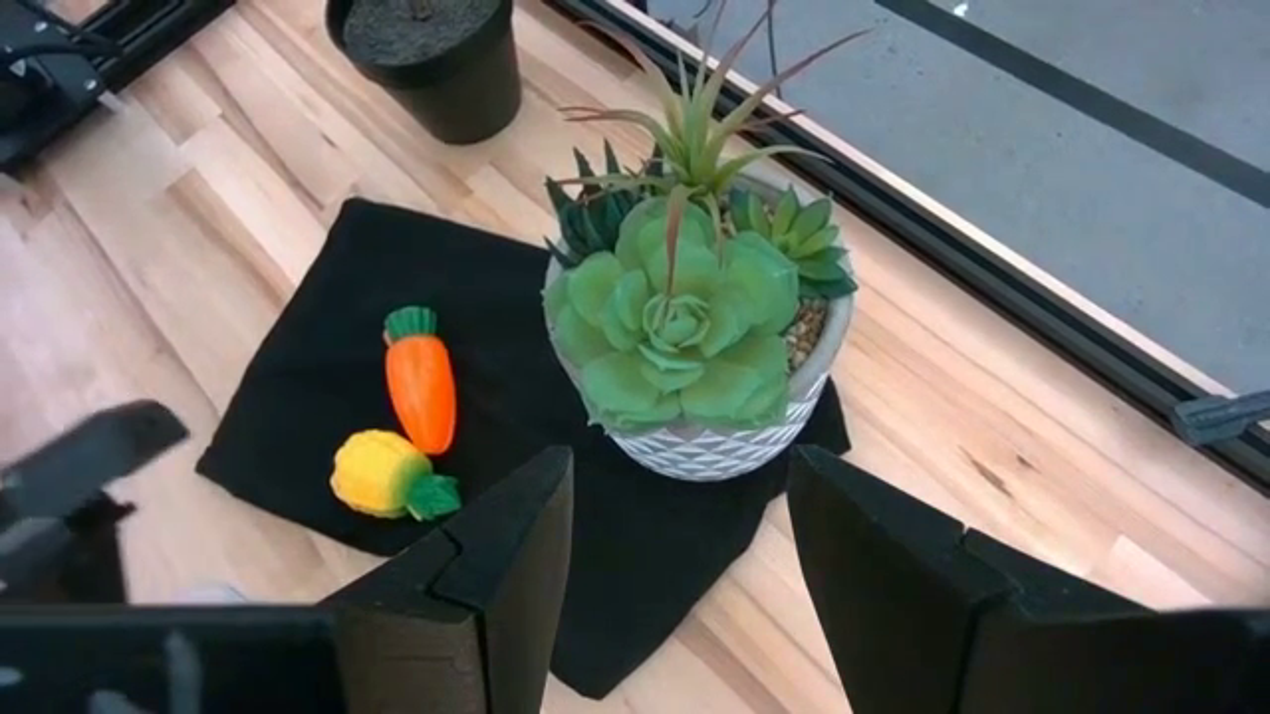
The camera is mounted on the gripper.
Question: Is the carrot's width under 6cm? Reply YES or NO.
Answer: YES

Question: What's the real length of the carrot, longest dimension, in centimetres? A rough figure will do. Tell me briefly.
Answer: Roughly 10cm at its longest.

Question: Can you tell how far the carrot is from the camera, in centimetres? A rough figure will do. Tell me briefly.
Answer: Approximately 39cm.

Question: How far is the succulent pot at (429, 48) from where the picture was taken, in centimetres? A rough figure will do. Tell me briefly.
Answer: Looks like 41cm.

